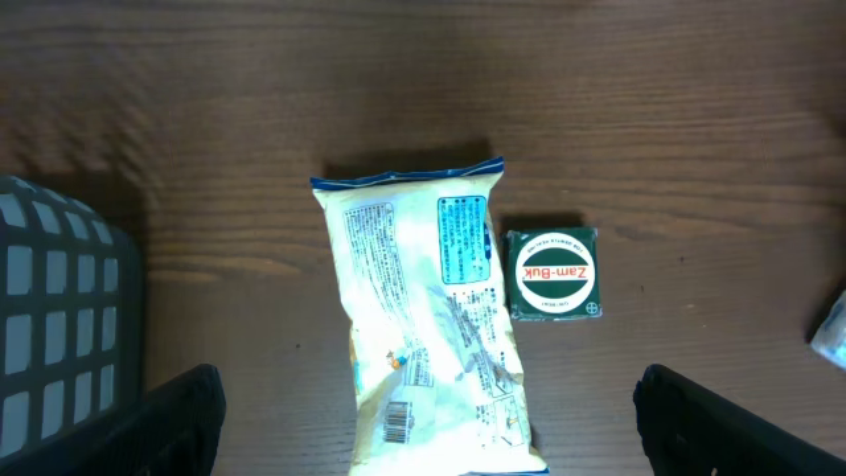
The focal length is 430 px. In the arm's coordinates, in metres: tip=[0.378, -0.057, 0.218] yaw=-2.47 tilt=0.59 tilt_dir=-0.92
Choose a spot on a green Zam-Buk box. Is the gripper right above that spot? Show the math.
Green Zam-Buk box: at (553, 269)
Going straight down, the gripper lands at: (420, 329)
Offset right in the picture ≈ 0.091 m
Offset up in the picture ≈ 0.041 m
Picture right, in the arm's axes = (cos(yaw), sin(yaw)) = (cos(-2.47), sin(-2.47)) = (-0.783, -0.622)
Picture up, in the arm's axes = (-sin(yaw), cos(yaw)) = (0.622, -0.783)
Move = offset right × picture right + offset up × picture up = 0.091 × (-0.783, -0.622) + 0.041 × (0.622, -0.783) = (-0.046, -0.089) m
New position = tip + move = (0.378, -0.057) + (-0.046, -0.089) = (0.332, -0.146) m
Distance to move = √((-0.046)² + (-0.089)²) = 0.100 m
Lined up (within 0.02 m)? 0.100 ≥ 0.02, so no
